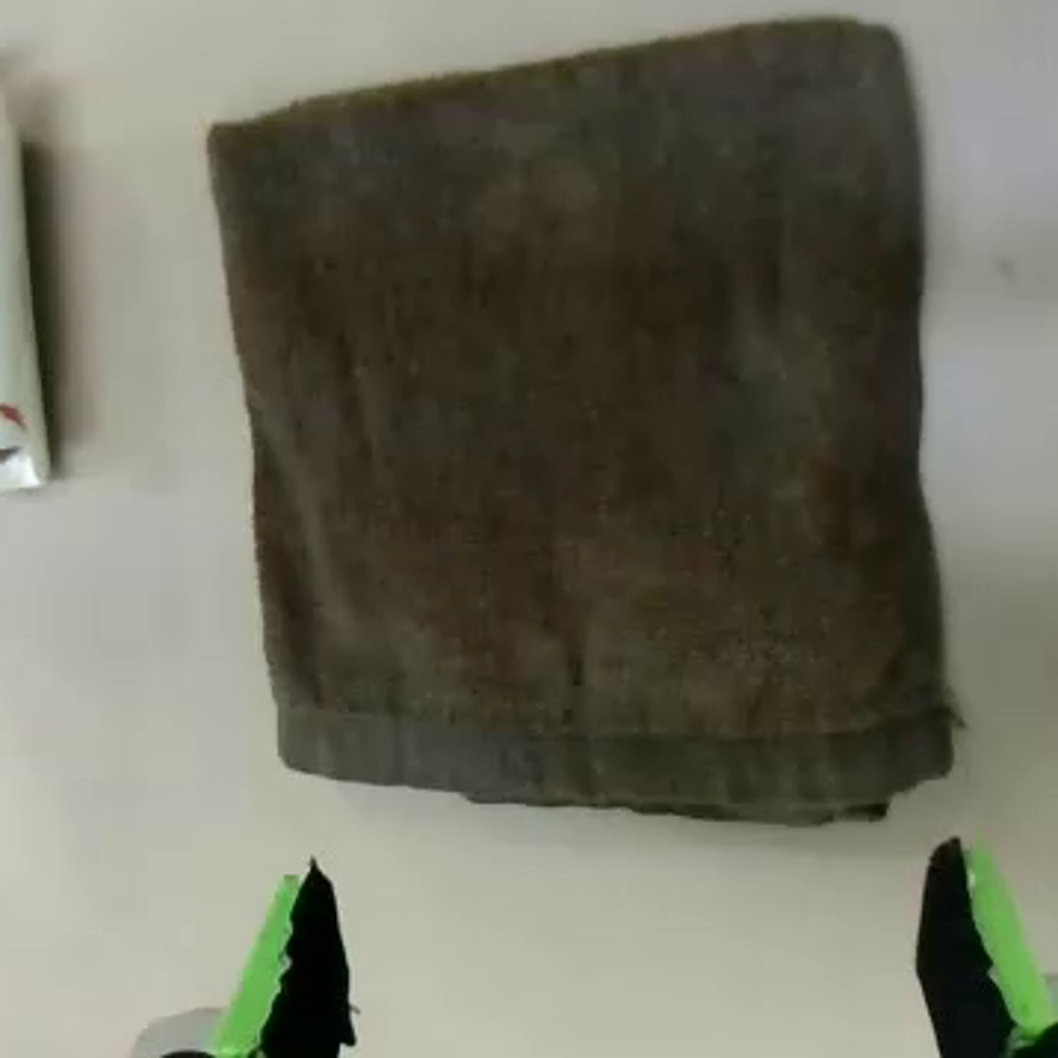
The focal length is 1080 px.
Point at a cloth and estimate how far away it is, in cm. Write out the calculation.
Location: (595, 400)
Edge pixels: (555, 61), (640, 810)
Size in pixels = sqrt((640 - 555)**2 + (810 - 61)**2) = 754 px
True size ~ 15.8 cm
Distance from the camera = focal length * true size / size in pixels = 1080 * 15.8 / 754 = 22.6 cm
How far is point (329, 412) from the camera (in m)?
0.243
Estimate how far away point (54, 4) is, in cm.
27.6
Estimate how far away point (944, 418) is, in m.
0.189
